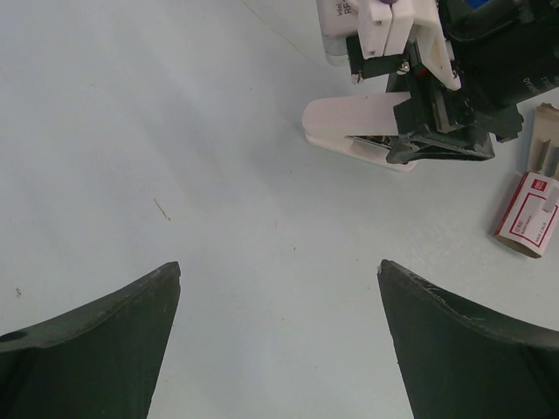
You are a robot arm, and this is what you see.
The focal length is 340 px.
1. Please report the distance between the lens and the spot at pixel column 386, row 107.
0.248 metres
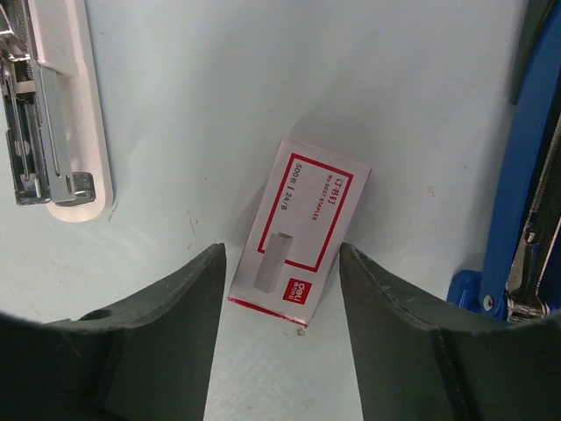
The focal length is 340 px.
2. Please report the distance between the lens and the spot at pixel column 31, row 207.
0.167 metres
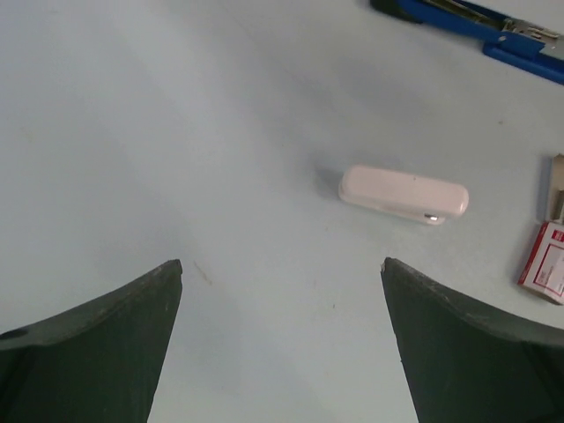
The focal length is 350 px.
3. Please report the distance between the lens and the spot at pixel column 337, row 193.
0.337 metres
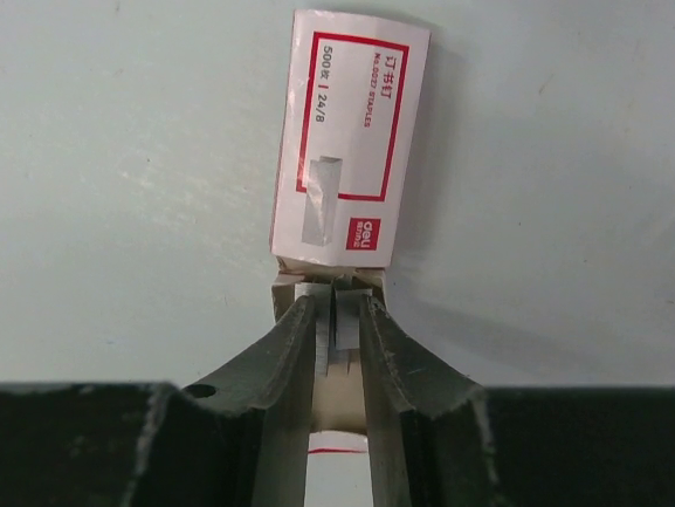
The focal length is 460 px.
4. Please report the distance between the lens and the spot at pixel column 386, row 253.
0.145 metres
